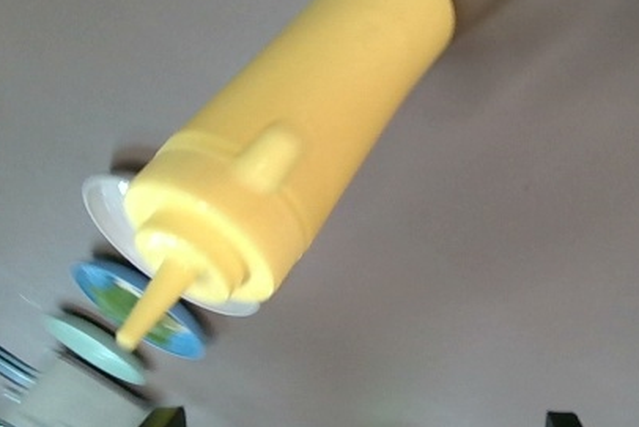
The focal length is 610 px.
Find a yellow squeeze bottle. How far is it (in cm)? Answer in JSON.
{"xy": [235, 197], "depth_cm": 19.0}
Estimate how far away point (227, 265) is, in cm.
19.3
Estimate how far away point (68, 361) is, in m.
1.273
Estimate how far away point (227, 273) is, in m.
0.193
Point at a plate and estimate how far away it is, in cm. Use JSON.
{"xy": [104, 193], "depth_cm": 57.1}
